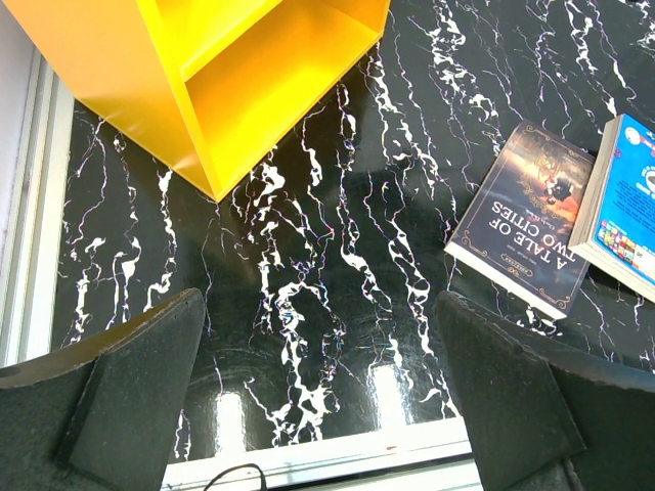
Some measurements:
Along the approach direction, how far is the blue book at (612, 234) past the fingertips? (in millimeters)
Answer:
206
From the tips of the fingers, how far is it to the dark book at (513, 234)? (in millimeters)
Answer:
361
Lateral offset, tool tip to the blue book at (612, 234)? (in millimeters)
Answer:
right 304
